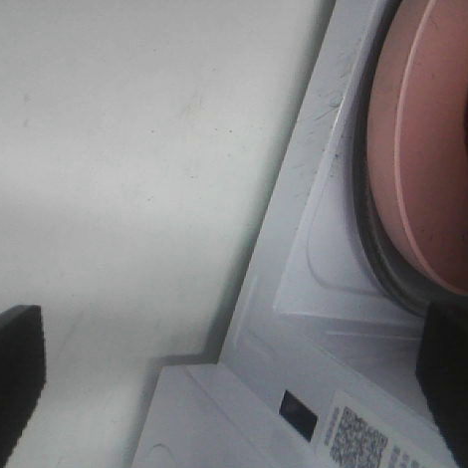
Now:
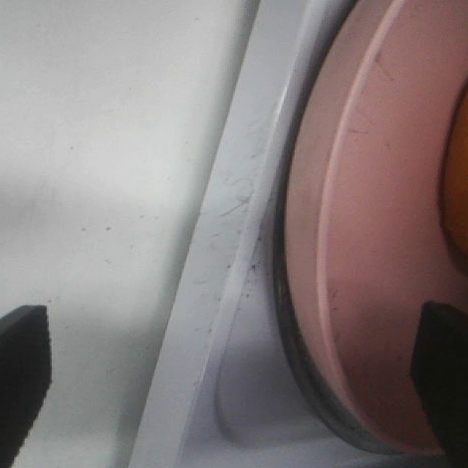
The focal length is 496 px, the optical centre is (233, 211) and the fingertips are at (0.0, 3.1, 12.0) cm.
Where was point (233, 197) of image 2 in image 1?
[326, 105]
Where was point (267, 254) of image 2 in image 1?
[346, 147]
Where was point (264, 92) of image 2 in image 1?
[351, 31]
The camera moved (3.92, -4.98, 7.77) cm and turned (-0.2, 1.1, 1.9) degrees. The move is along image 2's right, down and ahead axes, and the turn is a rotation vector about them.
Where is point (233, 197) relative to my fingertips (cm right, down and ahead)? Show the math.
In image 1: (326, 105)
Lens distortion: small
Corrected for the turn = (326, 105) rotated by (0.2, -1.1, -1.9) degrees = (313, 101)
Parallax in y = 101 − 197 = -96 px
Pixels from centre = 101 − 211 = -110 px
Depth = (focal length × move down − pixels from centre × move ahead) ÷ parallax = (496 × (-4.98) − (-110) × 7.77) ÷ (-96) = (-2470.08 − (-854.7)) ÷ (-96) = -1615.38 ÷ (-96) = 16.8 cm
Right of the camera = (x − centre x) × depth ÷ focal length = (233 − 233) × 16.8 ÷ 496 = 0.0 cm
Down from the camera = (y − centre y) × depth ÷ focal length = (197 − 211) × 16.8 ÷ 496 = -0.5 cm
Offset = (right, down, depth) − fingertips = (0.0, -0.5, 16.8) − (0.0, 3.1, 12.0) = (0.0, -3.6, 4.8) cm
Would the fingertips close on that exact spot? no
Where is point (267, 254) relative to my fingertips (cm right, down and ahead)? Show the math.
In image 1: (346, 147)
Lens distortion: small
Corrected for the turn = (346, 147) rotated by (0.2, -1.1, -1.9) degrees = (334, 142)
Parallax in y = 142 − 254 = -112 px
Pixels from centre = 142 − 211 = -69 px
Depth = (focal length × move down − pixels from centre × move ahead) ÷ parallax = (496 × (-4.98) − (-69) × 7.77) ÷ (-112) = (-2470.08 − (-536.13)) ÷ (-112) = -1933.95 ÷ (-112) = 17.3 cm
Right of the camera = (x − centre x) × depth ÷ focal length = (267 − 233) × 17.3 ÷ 496 = 1.2 cm
Down from the camera = (y − centre y) × depth ÷ focal length = (254 − 211) × 17.3 ÷ 496 = 1.5 cm
Offset = (right, down, depth) − fingertips = (1.2, 1.5, 17.3) − (0.0, 3.1, 12.0) = (1.2, -1.6, 5.3) cm
Would the fingertips close on that exact spot? no
